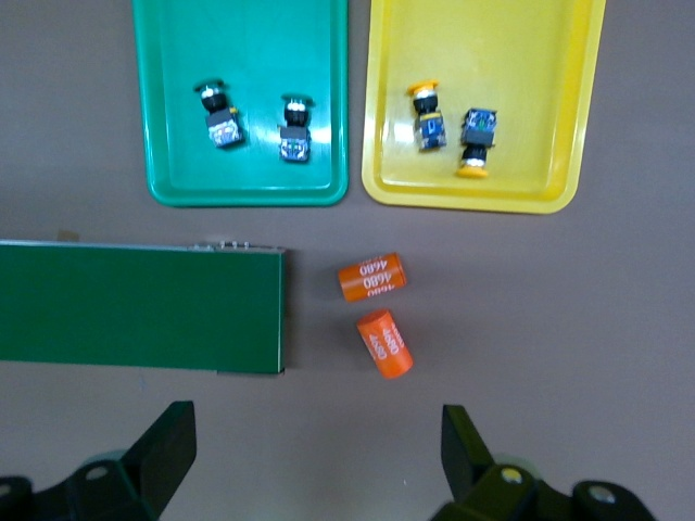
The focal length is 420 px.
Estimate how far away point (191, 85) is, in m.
0.526
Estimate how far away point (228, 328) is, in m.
0.510
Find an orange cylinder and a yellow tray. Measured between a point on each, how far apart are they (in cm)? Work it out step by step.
Orange cylinder: pixel (377, 328), depth ~ 53.4 cm
Yellow tray: pixel (517, 59), depth ~ 50.9 cm
Difference in the image plane ~ 37.3 cm
Depth difference = 53.4 - 50.9 = 2.5 cm
Straight-line distance = sqrt(difference in the image plane**2 + depth difference**2) = sqrt(37.3**2 + 2.5**2) = 37.4 cm
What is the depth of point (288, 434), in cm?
60.3
